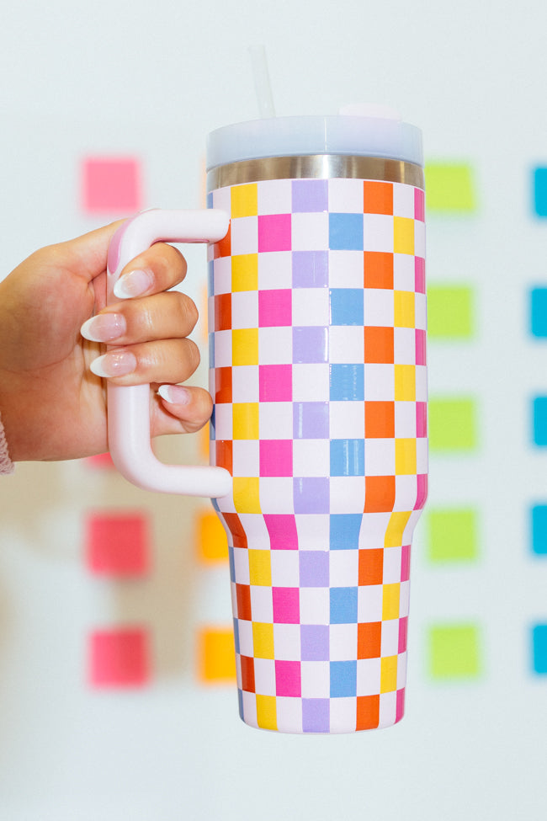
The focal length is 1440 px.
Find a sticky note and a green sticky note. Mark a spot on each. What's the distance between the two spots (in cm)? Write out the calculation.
Sticky note: pixel (118, 544), depth ≈ 181.8 cm
Green sticky note: pixel (454, 651), depth ≈ 188.8 cm
Difference across the image ≈ 45.9 cm
Depth difference = 188.8 − 181.8 = 7.0 cm
Distance = √(difference across the image² + depth difference²) = √(45.9² + 7.0²) = 46.4 cm
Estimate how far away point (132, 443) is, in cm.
114.9
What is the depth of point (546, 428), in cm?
190.3
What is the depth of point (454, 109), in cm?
187.5
